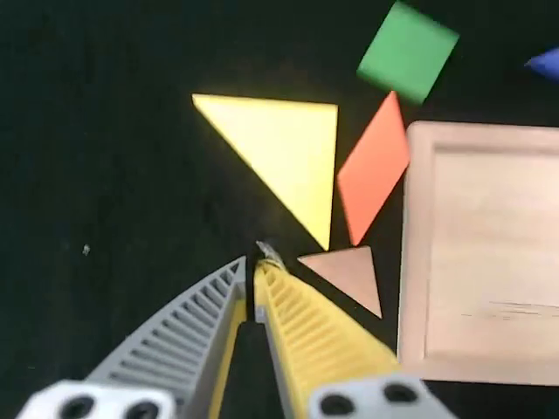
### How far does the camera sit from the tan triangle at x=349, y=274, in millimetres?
184

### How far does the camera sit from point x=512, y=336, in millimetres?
187

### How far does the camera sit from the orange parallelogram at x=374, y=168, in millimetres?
181

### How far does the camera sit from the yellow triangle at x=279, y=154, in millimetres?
183

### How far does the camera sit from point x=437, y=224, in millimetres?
187

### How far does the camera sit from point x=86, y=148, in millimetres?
186

